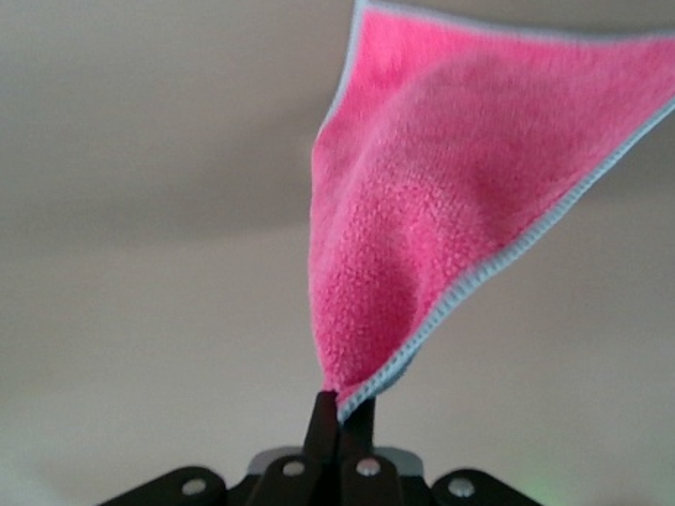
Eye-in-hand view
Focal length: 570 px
Which one's further back, point (598,195) or the towel seen at (441,189)?
A: the towel seen at (441,189)
B: point (598,195)
B: point (598,195)
Quick one: depth of point (8,0)?
A: 0.367 m
B: 0.047 m
C: 0.185 m
D: 0.093 m
A: 0.367 m
quick check: point (321,452) or point (69,424) closer to cam?
A: point (321,452)
B: point (69,424)
A: point (321,452)
Could you figure out which of point (223,48) and point (296,309) is farther away?
A: point (223,48)
B: point (296,309)
B: point (296,309)
please estimate depth for point (636,103)
A: 0.618 m
B: 0.173 m
C: 1.167 m
D: 0.327 m
D: 0.327 m
Checking: how far is point (8,0) from the towel seen at (441,189)?
A: 0.682 m
B: 0.329 m
C: 0.159 m
D: 0.077 m
B: 0.329 m
Measure how far point (223,48) and point (636,103) are from each other.
A: 1.165 m
B: 2.451 m
C: 0.263 m
D: 0.553 m
C: 0.263 m
